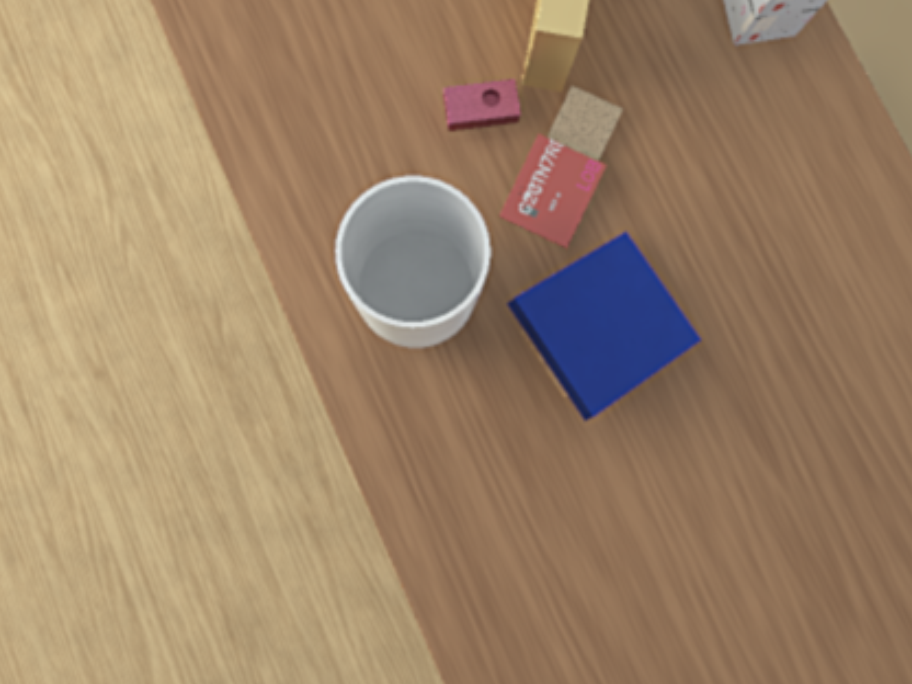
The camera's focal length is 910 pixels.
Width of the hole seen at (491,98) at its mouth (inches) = 0.7
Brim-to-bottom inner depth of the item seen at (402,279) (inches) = 6.4
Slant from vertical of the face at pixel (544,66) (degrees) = 0
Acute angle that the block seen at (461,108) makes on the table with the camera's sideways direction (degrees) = 8
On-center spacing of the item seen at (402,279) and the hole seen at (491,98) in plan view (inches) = 7.4
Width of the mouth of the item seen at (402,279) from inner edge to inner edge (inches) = 4.3
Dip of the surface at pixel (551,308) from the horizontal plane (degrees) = 22
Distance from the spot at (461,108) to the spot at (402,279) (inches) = 6.6
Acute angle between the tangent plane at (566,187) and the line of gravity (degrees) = 80
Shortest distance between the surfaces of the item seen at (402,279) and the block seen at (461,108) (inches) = 3.8
